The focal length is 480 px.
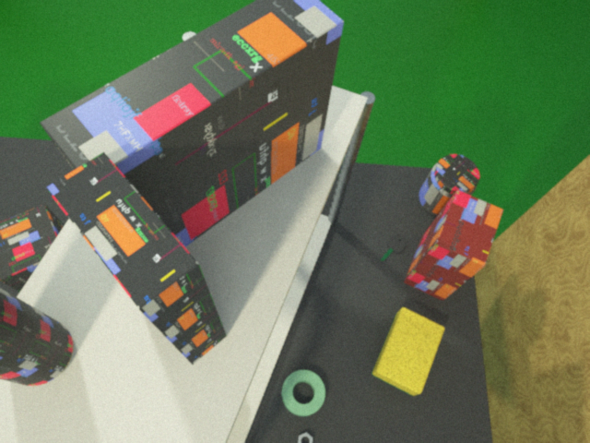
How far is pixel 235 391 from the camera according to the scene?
0.388 m

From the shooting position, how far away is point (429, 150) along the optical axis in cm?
176.7

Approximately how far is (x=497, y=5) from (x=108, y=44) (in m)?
1.669

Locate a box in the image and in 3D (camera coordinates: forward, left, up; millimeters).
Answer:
[213,113], at (314, 54, 71)

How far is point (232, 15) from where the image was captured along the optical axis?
339mm

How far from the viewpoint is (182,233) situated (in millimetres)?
414

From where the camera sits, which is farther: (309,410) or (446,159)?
(446,159)

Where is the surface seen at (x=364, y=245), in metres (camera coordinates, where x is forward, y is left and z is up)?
(0.800, -0.116, -0.041)

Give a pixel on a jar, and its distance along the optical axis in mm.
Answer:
(448,181), 752 mm

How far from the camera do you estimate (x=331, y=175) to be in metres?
0.477

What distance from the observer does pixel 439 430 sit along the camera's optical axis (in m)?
0.685

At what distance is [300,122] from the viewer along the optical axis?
41.3 cm

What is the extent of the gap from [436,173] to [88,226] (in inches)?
24.26

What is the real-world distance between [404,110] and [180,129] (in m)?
1.657

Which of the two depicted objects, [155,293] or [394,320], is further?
[394,320]

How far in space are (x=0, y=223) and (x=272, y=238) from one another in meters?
0.356

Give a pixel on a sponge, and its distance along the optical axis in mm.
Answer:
(408,352), 691 mm

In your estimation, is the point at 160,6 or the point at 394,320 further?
the point at 160,6

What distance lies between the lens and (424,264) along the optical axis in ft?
2.261

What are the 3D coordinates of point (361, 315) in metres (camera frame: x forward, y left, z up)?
(0.750, -0.105, -0.147)
